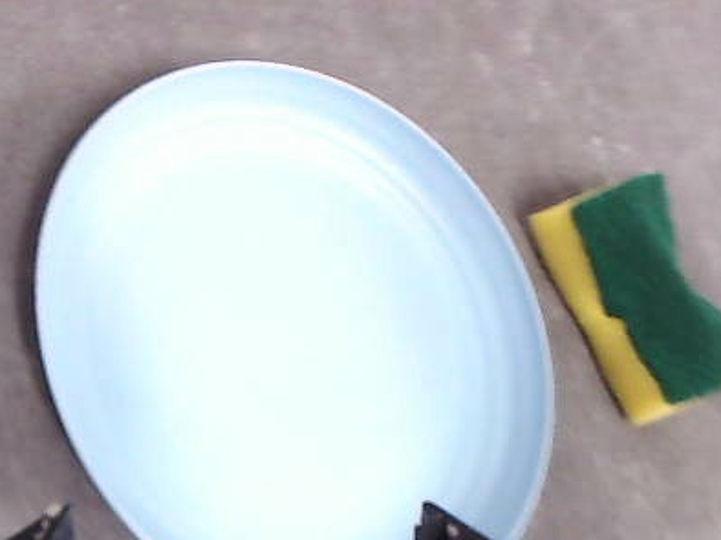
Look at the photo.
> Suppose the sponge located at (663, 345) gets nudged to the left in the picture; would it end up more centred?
yes
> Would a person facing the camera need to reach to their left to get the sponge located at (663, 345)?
yes
